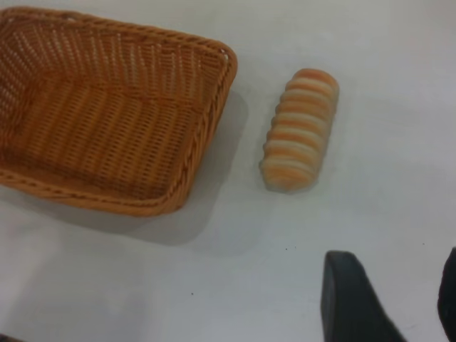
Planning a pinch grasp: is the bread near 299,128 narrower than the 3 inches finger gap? Yep
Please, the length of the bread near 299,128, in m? 0.144 metres
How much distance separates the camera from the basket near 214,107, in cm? 42.9 centimetres
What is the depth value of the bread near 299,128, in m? 0.451 metres
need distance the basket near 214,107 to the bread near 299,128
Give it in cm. 9.3 centimetres
